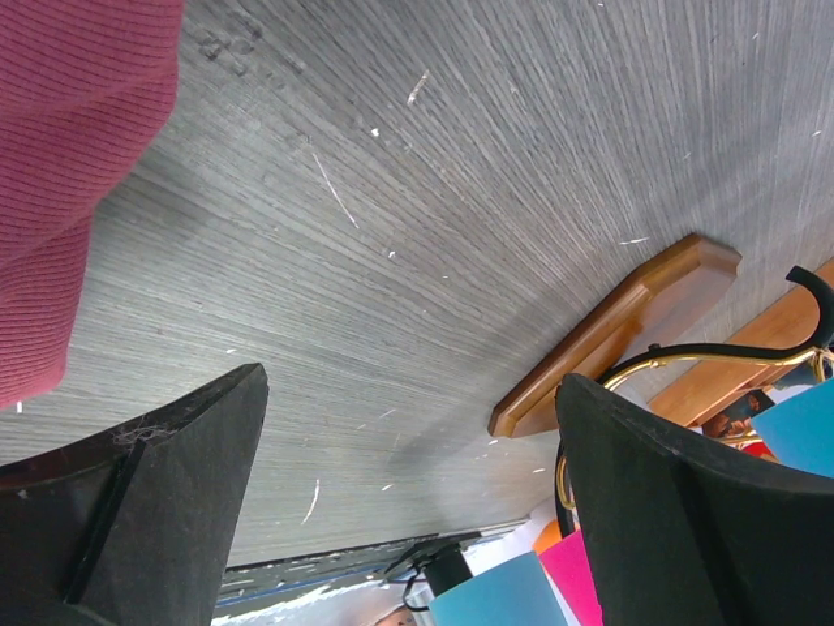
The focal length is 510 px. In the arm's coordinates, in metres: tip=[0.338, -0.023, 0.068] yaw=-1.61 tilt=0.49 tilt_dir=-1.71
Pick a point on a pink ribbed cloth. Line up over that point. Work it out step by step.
Pink ribbed cloth: pixel (87, 65)
Spot straight below the gripper: (333, 245)
Error right in the picture ≈ -0.044 m
Error up in the picture ≈ 0.087 m
Picture right, in the arm's axes = (cos(yaw), sin(yaw)) = (cos(-1.61), sin(-1.61)) = (-0.039, -0.999)
Picture up, in the arm's axes = (-sin(yaw), cos(yaw)) = (0.999, -0.039)
Move = error right · picture right + error up · picture up = -0.044 · (-0.039, -0.999) + 0.087 · (0.999, -0.039) = (0.089, 0.041) m
Goal = tip + move = (0.338, -0.023) + (0.089, 0.041) = (0.427, 0.018) m
Length of the move = √(0.089² + 0.041²) = 0.098 m
Lined up already (within 0.02 m)? 0.098 ≥ 0.02, so no
